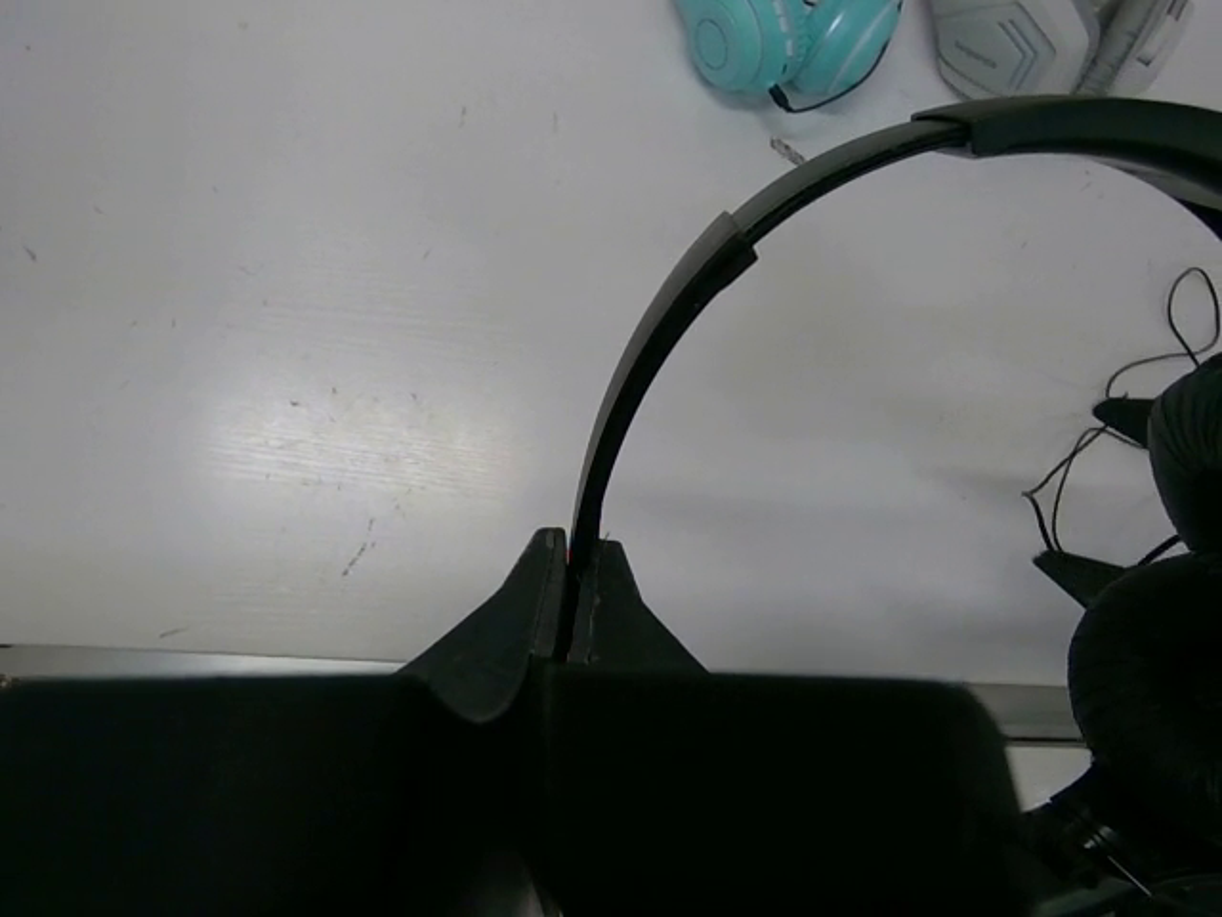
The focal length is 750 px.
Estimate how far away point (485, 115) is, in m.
0.520
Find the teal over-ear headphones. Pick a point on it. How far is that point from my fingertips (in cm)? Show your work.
Where the fingertips would meet: pixel (580, 549), depth ≈ 14.9 cm
Teal over-ear headphones: pixel (753, 46), depth ≈ 49.3 cm
Ahead = object depth − fingertip depth = 49.3 − 14.9 = 34.4 cm
Right of the fingertips ≈ 10.0 cm
Down from the fingertips ≈ -29.4 cm
Straight-line distance = √(ahead² + right² + down²) = √(34.4² + 10.0² + (-29.4)²) = 46.3 cm
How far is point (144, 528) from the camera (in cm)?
46.2
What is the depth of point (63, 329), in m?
0.462
